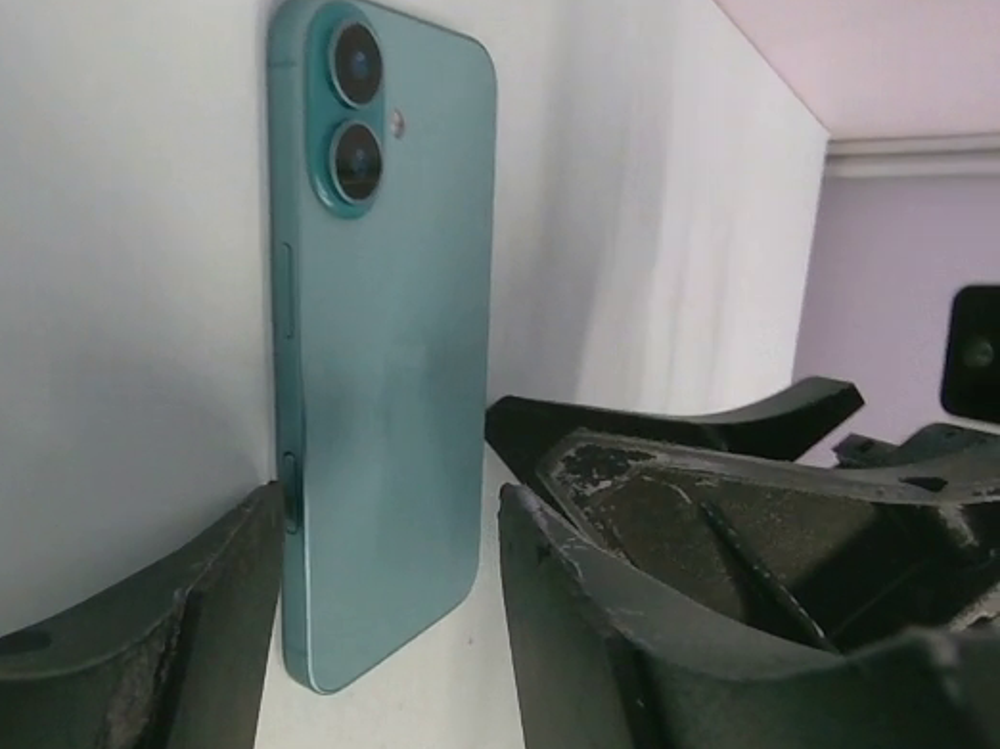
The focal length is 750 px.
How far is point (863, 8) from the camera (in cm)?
31.6
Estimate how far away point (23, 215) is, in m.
0.10
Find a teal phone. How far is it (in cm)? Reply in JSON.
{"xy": [380, 96], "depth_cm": 14.7}
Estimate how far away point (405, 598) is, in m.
0.19
